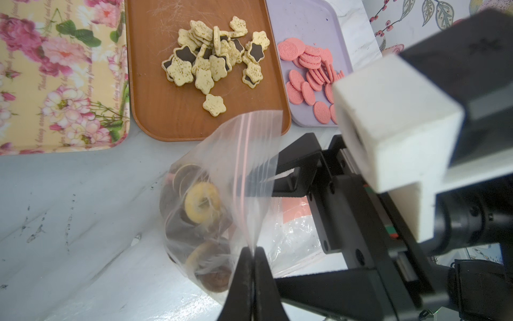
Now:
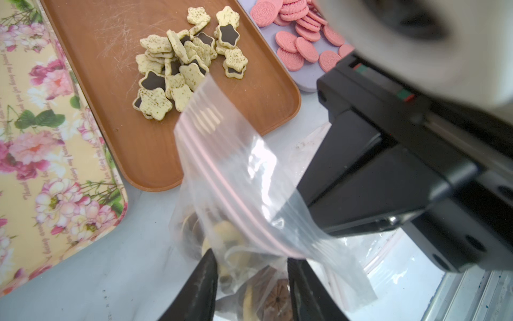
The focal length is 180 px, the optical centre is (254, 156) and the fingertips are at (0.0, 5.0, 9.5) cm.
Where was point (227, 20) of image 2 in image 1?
[259, 41]
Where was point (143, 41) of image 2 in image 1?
[192, 22]
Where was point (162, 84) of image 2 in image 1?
[192, 60]
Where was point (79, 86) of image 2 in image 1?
[125, 26]
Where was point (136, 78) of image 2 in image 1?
[172, 45]
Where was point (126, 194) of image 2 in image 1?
[129, 127]
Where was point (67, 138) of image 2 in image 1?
[96, 60]
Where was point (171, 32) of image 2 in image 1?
[217, 28]
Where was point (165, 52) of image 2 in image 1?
[206, 39]
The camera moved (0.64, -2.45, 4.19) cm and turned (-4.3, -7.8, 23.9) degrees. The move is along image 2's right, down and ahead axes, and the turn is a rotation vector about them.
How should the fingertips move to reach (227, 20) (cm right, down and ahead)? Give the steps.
Same point in image 1: (259, 41)
Lens distortion: small
Corrected for the turn = (259, 41) rotated by (4.3, 7.8, -23.9) degrees = (231, 25)
Disparity in y = 25 − 20 = 5 px, too small to triangulate
Depth by eye ≈ 23.8 cm
Right of the camera ≈ -3.5 cm
Down from the camera ≈ -16.7 cm
From the fingertips = (right, down, depth) − fingertips = (-3.5, -16.7, 23.8) − (0.0, 5.0, 9.5) = (-3.5, -21.7, 14.3) cm
Between the fingers? no
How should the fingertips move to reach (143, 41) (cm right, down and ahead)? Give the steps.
Same point in image 1: (192, 22)
Lens distortion: small, but non-square pixels can throw off triangulation
Depth by eye ≈ 18.1 cm
Right of the camera ≈ -11.1 cm
Down from the camera ≈ -10.8 cm
From the fingertips = (right, down, depth) − fingertips = (-11.1, -10.8, 18.1) − (0.0, 5.0, 9.5) = (-11.1, -15.8, 8.6) cm
Between the fingers? no
